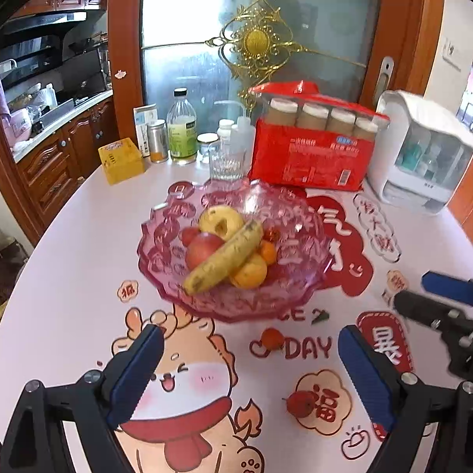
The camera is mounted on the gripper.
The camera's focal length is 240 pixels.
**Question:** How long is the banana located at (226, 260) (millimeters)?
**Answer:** It's 127 millimeters long.

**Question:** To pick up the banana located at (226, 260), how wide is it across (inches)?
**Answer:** 1.3 inches or so.

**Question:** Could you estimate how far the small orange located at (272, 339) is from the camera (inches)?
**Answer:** Roughly 11.5 inches.

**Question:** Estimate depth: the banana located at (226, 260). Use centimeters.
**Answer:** That's 28.1 centimeters.

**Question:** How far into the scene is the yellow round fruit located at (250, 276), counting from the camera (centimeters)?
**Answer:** It's about 31.9 centimeters away.

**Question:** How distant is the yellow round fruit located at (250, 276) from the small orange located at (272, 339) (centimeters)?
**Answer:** Best guess: 8.8 centimeters.

